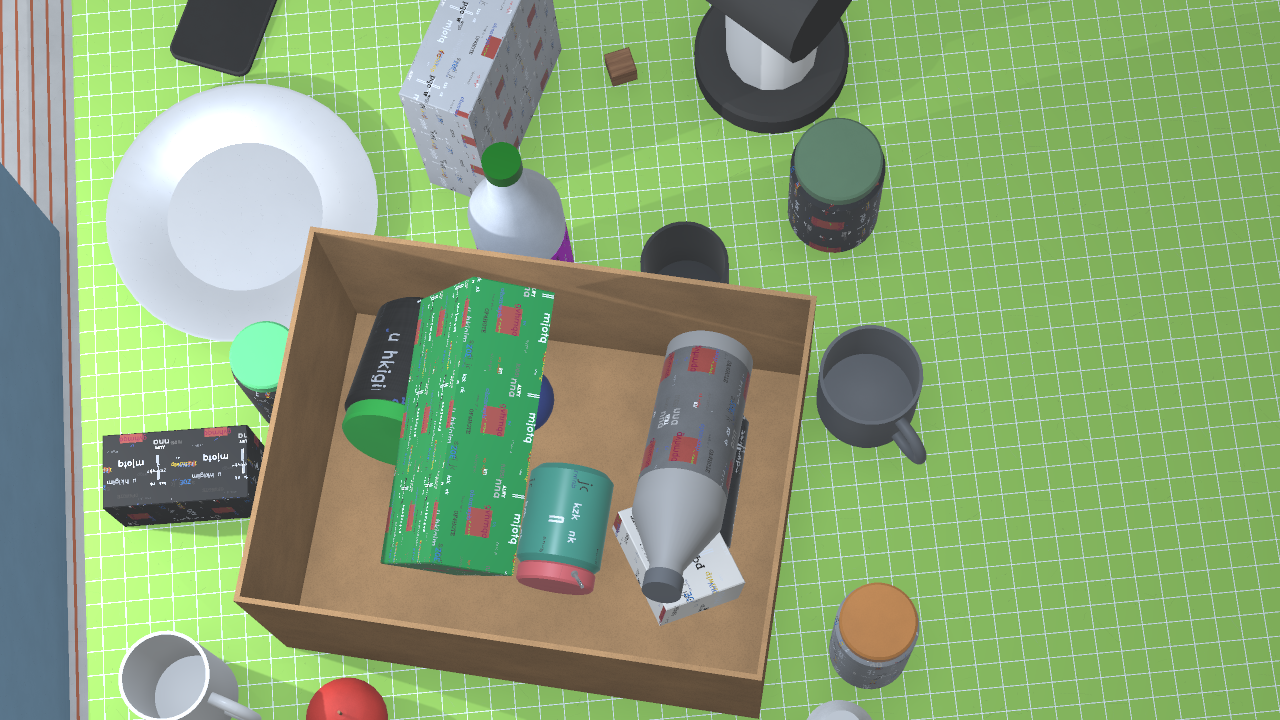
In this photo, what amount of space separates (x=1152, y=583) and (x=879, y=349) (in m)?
0.300

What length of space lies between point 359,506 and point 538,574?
0.612ft

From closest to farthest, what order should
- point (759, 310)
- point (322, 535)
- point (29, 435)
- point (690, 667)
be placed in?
point (690, 667) → point (759, 310) → point (322, 535) → point (29, 435)

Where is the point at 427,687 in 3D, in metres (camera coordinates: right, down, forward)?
(-0.177, 0.273, 1.965)

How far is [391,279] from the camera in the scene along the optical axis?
76.32 inches

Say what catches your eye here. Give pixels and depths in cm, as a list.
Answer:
- mug (178, 681): 197.1 cm
- plate (233, 205): 208.5 cm

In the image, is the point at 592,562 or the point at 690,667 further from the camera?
the point at 592,562

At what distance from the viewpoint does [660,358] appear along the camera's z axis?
203.2cm

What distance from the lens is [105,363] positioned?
205.4 cm

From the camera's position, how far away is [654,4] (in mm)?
2127

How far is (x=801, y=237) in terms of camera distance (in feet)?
6.713

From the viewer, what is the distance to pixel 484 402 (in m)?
1.696

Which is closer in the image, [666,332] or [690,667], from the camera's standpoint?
[690,667]

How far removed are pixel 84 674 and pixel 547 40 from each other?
4.081 feet

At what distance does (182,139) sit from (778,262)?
0.541 m

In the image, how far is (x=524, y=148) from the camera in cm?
209.4

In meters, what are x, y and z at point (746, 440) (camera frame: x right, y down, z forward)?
(0.087, 0.066, 1.922)

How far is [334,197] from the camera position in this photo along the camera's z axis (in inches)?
81.87
